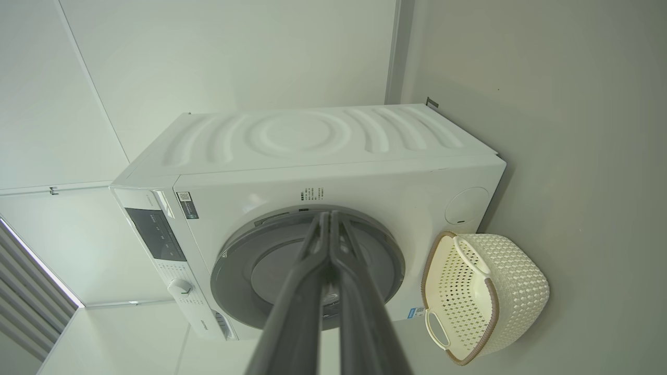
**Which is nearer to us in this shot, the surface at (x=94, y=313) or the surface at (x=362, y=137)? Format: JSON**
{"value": "surface at (x=362, y=137)"}

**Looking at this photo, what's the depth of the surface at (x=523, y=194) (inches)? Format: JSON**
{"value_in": 20.6}

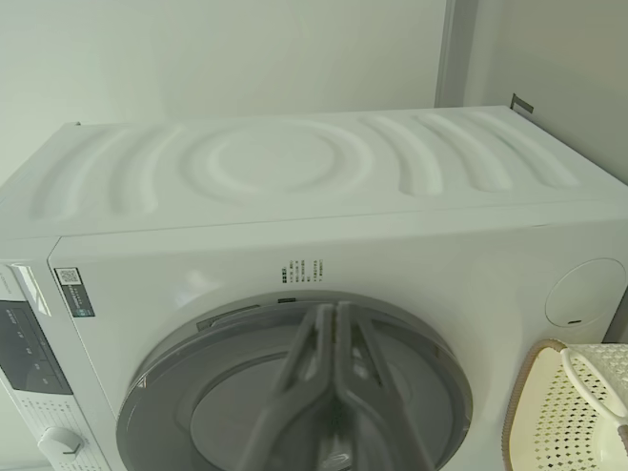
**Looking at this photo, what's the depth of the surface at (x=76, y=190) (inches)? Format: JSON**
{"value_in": 22.2}

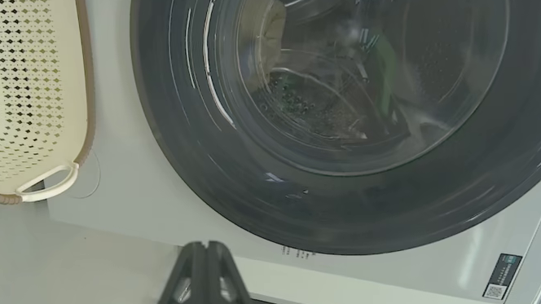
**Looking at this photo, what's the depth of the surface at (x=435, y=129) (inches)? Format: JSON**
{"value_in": 18.7}

